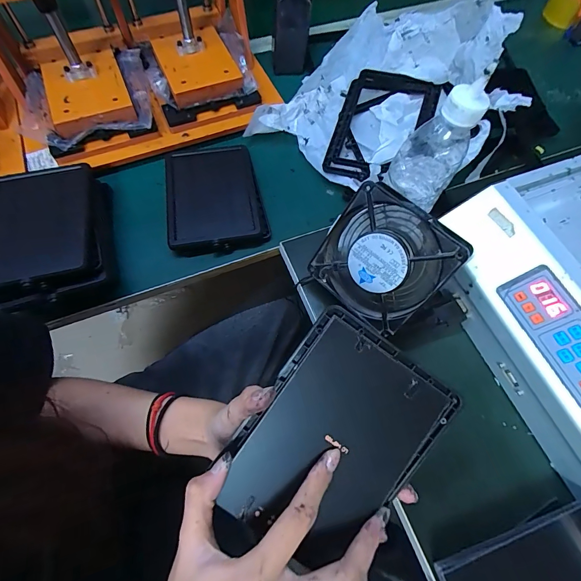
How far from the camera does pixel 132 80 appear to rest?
472 millimetres

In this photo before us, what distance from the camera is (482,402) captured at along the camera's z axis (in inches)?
14.12

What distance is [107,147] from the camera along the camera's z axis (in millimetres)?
463

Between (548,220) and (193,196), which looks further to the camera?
(193,196)

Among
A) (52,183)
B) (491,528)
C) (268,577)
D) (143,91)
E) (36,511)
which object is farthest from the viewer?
(143,91)

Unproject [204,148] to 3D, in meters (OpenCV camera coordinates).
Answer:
(-0.128, -0.211, 0.495)

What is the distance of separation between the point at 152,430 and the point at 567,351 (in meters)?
0.360

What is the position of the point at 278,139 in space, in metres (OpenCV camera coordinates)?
(-0.019, -0.230, 0.513)

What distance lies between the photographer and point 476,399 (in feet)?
1.176

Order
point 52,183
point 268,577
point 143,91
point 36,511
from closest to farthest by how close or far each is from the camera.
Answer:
point 268,577, point 36,511, point 52,183, point 143,91

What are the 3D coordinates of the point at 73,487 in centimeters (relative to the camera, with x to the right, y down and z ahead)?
(-23.9, 21.6, 37.2)

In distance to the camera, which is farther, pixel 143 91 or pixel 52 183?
pixel 143 91

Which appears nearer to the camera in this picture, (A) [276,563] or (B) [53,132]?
(A) [276,563]

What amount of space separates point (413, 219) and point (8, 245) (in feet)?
1.456

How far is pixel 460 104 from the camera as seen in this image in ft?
0.884

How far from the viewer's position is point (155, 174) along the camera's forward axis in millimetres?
486

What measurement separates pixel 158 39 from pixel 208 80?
4.81 inches

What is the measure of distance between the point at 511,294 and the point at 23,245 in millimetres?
507

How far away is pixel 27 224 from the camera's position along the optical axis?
1.275 ft

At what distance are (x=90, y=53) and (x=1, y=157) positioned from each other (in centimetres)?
19.6

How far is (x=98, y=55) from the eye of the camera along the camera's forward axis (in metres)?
0.482

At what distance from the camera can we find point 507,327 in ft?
1.027

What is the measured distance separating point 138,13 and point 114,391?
580 mm
